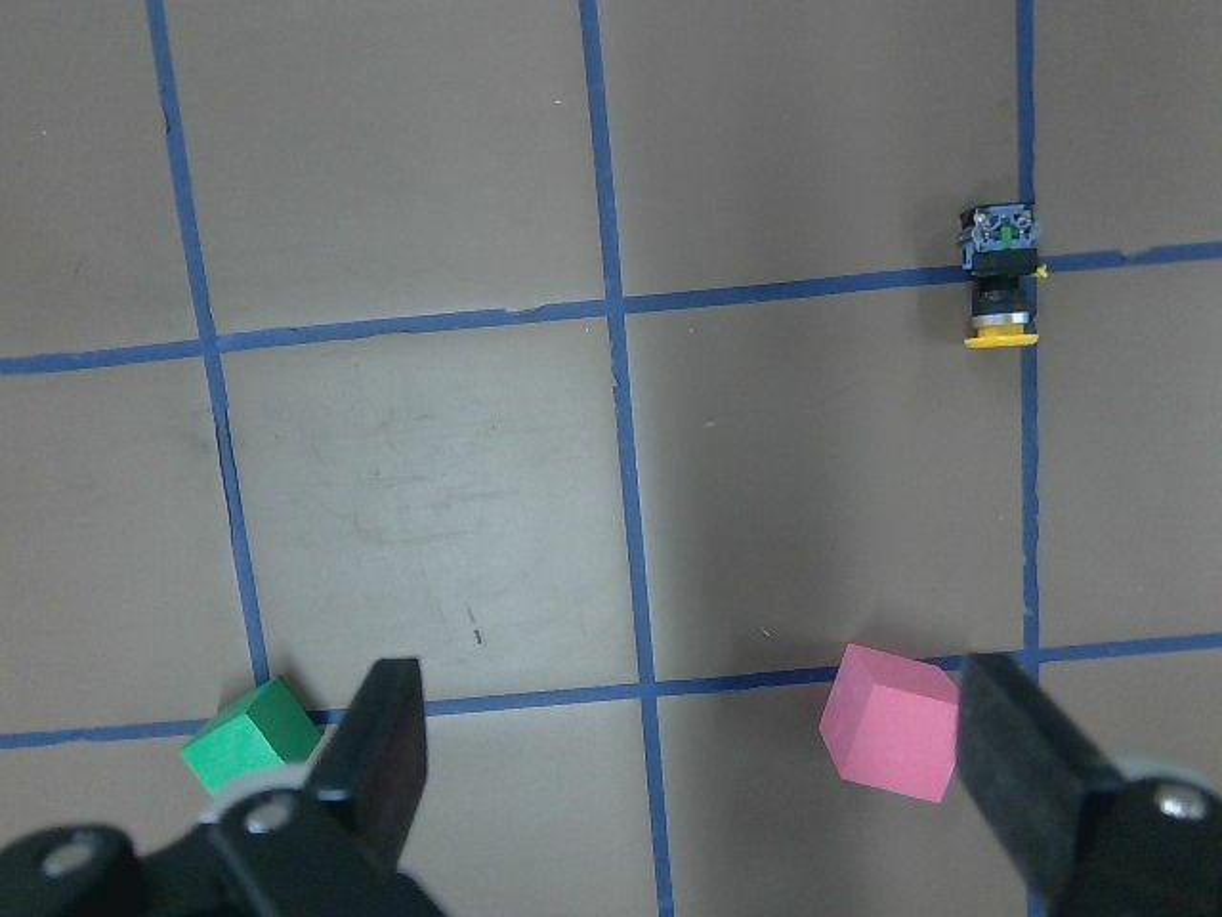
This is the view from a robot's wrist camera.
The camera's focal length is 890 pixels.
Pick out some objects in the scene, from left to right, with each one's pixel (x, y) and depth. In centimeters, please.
1. green cube: [264, 728]; 51.6 cm
2. pink cube: [888, 721]; 49.2 cm
3. small toy robot: [997, 243]; 48.2 cm

